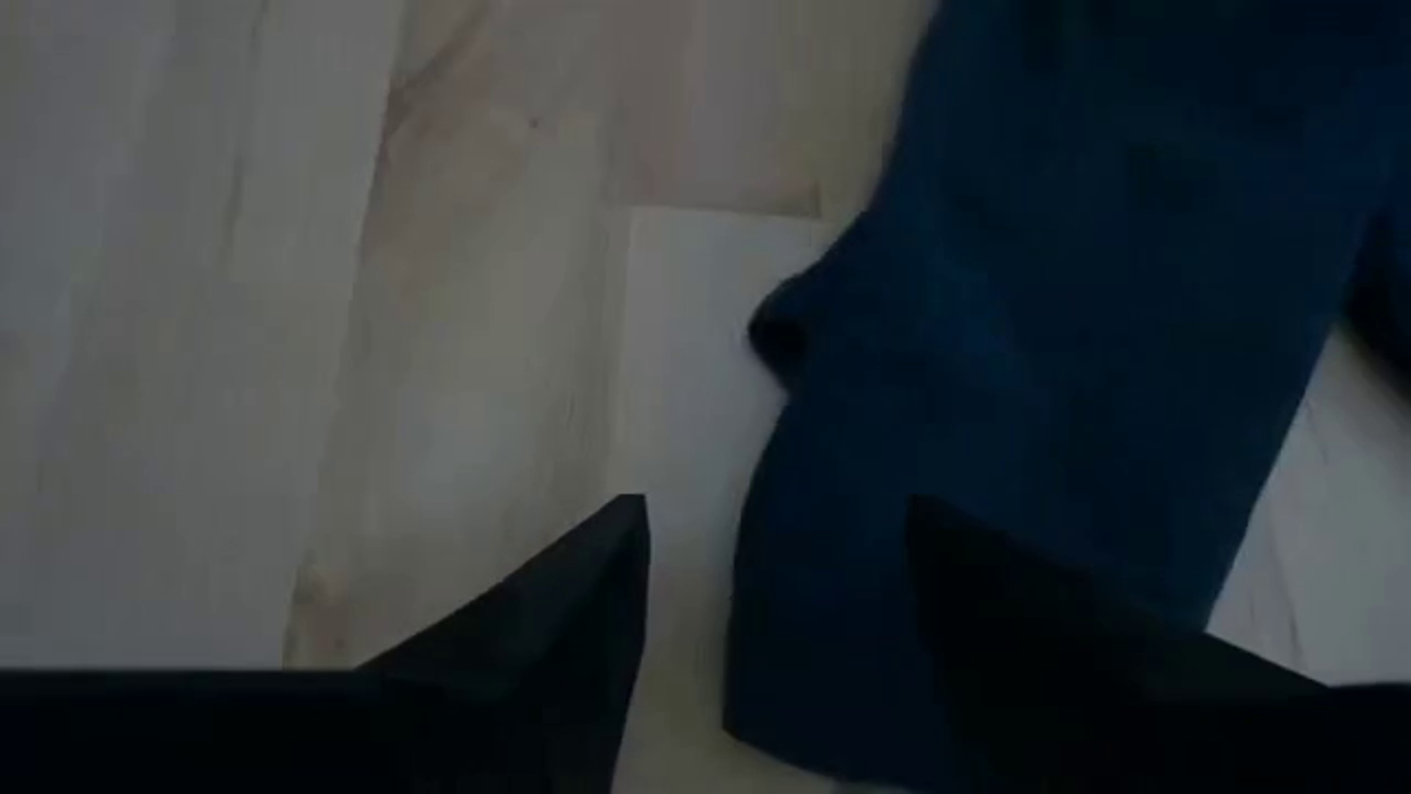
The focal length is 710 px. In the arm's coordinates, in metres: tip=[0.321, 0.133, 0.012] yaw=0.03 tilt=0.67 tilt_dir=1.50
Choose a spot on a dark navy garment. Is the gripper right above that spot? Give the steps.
Dark navy garment: at (1059, 331)
Going straight down, the gripper lands at: (756, 534)
Offset right in the picture ≈ 0.061 m
Offset up in the picture ≈ 0.041 m
Picture right, in the arm's axes = (cos(yaw), sin(yaw)) = (cos(0.03), sin(0.03)) = (1.000, 0.030)
Picture up, in the arm's axes = (-sin(yaw), cos(yaw)) = (-0.030, 1.000)
Move = offset right · picture right + offset up · picture up = 0.061 · (1.000, 0.030) + 0.041 · (-0.030, 1.000) = (0.060, 0.043) m
New position = tip + move = (0.321, 0.133) + (0.060, 0.043) = (0.381, 0.176) m
Length of the move = √(0.060² + 0.043²) = 0.074 m
Lined up (within 0.02 m)? 0.074 ≥ 0.02, so no
